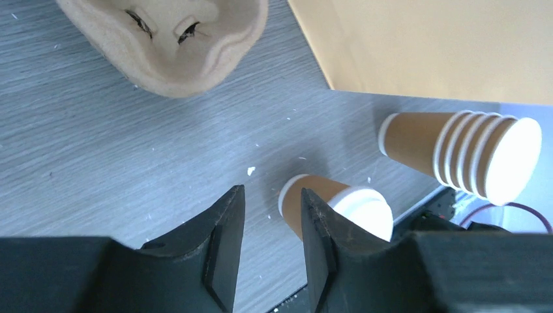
Operator: If you stretched a string from the spot at column 361, row 193 straight to the spot at column 153, row 236, how long would it be, in centimetres?
Robot: 19.3 cm.
Operator: If you stretched a string from the spot at column 81, row 53 straight to the spot at column 322, row 100, how long would it be, in centimetres?
Robot: 22.5 cm.
Operator: If you stretched a string from the spot at column 422, row 189 straight to the spot at column 374, row 40, how long would it be, in centimetres?
Robot: 33.1 cm.
Operator: Please report the distance between the lens and the spot at column 153, row 236. Report lengths in centimetres.
Robot: 25.9 cm.
Operator: Tell me how far into the scene the spot at column 322, row 100 sits, measured from the camera. Report lengths in centimetres.
Robot: 31.7 cm.
